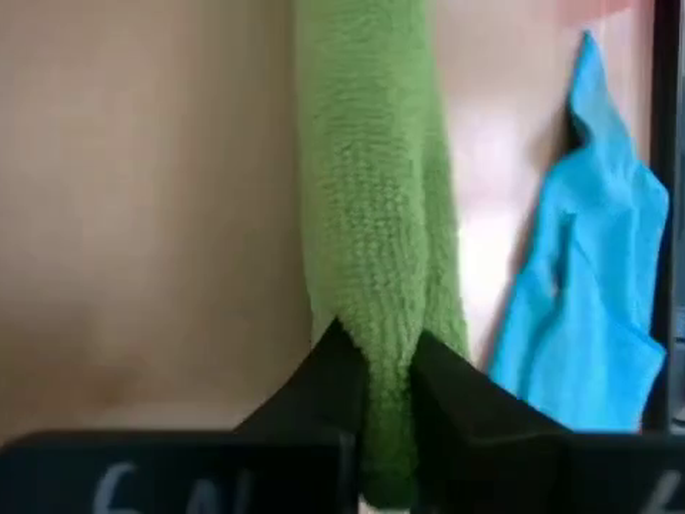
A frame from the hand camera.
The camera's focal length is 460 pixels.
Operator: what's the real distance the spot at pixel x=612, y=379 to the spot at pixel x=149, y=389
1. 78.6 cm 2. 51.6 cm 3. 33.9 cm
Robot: 3
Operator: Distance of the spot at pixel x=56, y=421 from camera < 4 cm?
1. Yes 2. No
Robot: 2
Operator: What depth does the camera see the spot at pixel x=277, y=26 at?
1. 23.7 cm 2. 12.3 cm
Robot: 2
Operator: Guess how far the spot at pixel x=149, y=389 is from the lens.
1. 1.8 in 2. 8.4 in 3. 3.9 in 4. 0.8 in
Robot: 3
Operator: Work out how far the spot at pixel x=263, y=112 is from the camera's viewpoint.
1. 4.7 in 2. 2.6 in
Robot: 1
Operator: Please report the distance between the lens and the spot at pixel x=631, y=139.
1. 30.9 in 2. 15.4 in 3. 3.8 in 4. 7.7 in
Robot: 2
